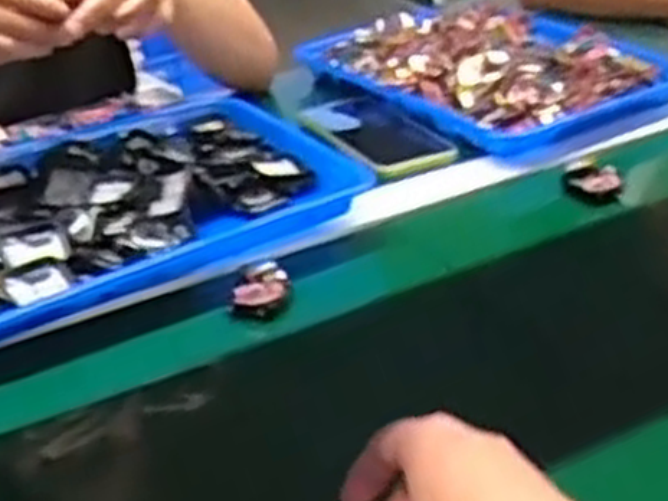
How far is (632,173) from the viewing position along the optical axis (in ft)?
4.851

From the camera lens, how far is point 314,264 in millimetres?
791

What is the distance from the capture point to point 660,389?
1.678m

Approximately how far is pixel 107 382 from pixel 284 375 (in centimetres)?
112.9

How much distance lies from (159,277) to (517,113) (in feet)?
1.141

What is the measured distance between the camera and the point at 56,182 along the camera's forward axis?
861mm

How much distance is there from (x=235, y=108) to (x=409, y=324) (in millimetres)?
968

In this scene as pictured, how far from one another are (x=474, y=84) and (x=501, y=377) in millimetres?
973

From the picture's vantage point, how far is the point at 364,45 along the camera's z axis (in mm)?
1089

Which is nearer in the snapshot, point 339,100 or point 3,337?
point 3,337

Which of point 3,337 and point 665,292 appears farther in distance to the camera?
point 665,292

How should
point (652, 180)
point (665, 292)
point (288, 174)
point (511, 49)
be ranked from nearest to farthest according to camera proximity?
point (288, 174)
point (511, 49)
point (652, 180)
point (665, 292)

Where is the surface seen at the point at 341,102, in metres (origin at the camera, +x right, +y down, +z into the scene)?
(0.008, -0.138, 1.088)

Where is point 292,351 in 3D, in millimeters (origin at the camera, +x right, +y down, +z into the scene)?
(-65, 162, 1817)

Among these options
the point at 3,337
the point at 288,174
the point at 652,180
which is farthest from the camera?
the point at 652,180

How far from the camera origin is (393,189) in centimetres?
87.9

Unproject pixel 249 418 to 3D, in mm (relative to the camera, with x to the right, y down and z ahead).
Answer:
(-135, 270, 1836)

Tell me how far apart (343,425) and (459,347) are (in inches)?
9.12

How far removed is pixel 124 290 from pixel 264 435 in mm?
1137

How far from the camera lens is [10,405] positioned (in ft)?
2.332

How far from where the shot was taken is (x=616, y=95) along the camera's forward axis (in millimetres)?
960

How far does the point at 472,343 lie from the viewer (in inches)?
73.44

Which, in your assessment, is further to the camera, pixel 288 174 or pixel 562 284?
pixel 562 284
